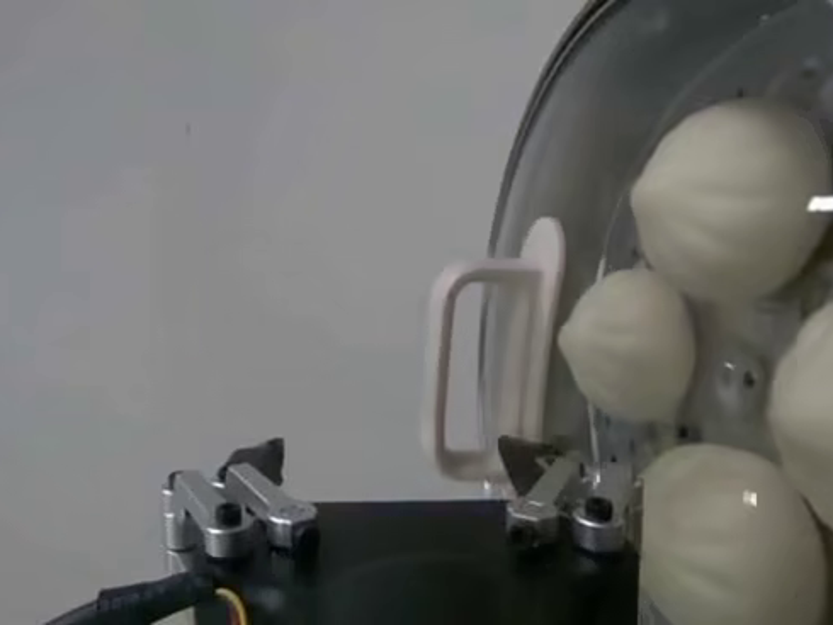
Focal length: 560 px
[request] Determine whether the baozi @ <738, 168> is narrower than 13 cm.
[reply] Yep
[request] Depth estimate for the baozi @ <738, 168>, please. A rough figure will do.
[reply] Approx. 20 cm
